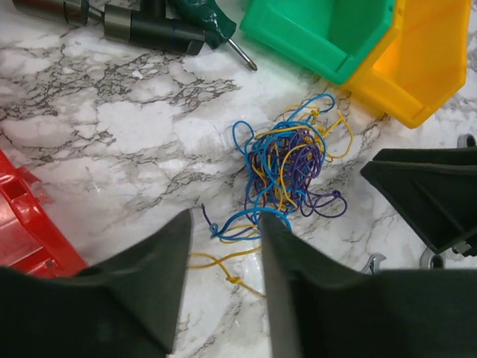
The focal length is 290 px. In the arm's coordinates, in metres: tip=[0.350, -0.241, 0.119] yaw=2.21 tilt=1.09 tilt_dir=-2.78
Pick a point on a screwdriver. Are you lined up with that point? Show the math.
Screwdriver: at (204, 14)
Where the gripper would land if it went straight down: (176, 221)
Offset right in the picture ≈ 0.008 m
Offset up in the picture ≈ 0.166 m
Picture right, in the arm's axes = (cos(yaw), sin(yaw)) = (cos(2.21), sin(2.21)) = (-0.597, 0.803)
Picture up, in the arm's axes = (-sin(yaw), cos(yaw)) = (-0.803, -0.597)
Move = offset right × picture right + offset up × picture up = 0.008 × (-0.597, 0.803) + 0.166 × (-0.803, -0.597) = (-0.138, -0.093) m
Goal = tip + move = (0.350, -0.241) + (-0.138, -0.093) = (0.212, -0.334) m
Distance to move = √((-0.138)² + (-0.093)²) = 0.166 m
Lined up (within 0.02 m)? 0.166 ≥ 0.02, so no
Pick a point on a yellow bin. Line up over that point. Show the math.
Yellow bin: at (414, 70)
Where the gripper would land if it went straight down: (176, 221)
Offset right in the picture ≈ 0.280 m
Offset up in the picture ≈ 0.184 m
Picture right, in the arm's axes = (cos(yaw), sin(yaw)) = (cos(2.21), sin(2.21)) = (-0.597, 0.803)
Picture up, in the arm's axes = (-sin(yaw), cos(yaw)) = (-0.803, -0.597)
Move = offset right × picture right + offset up × picture up = 0.280 × (-0.597, 0.803) + 0.184 × (-0.803, -0.597) = (-0.315, 0.115) m
Goal = tip + move = (0.350, -0.241) + (-0.315, 0.115) = (0.035, -0.126) m
Distance to move = √((-0.315)² + 0.115²) = 0.335 m
Lined up before moving (within 0.02 m)? 0.335 ≥ 0.02, so no
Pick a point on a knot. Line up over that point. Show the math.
Knot: at (235, 280)
Where the gripper would land if it went straight down: (176, 221)
Offset right in the picture ≈ 0.053 m
Offset up in the picture ≈ -0.051 m
Picture right, in the arm's axes = (cos(yaw), sin(yaw)) = (cos(2.21), sin(2.21)) = (-0.597, 0.803)
Picture up, in the arm's axes = (-sin(yaw), cos(yaw)) = (-0.803, -0.597)
Move = offset right × picture right + offset up × picture up = 0.053 × (-0.597, 0.803) + (-0.051) × (-0.803, -0.597) = (0.009, 0.073) m
Goal = tip + move = (0.350, -0.241) + (0.009, 0.073) = (0.359, -0.168) m
Distance to move = √(0.009² + 0.073²) = 0.074 m
Lined up before moving (within 0.02 m)? 0.074 ≥ 0.02, so no
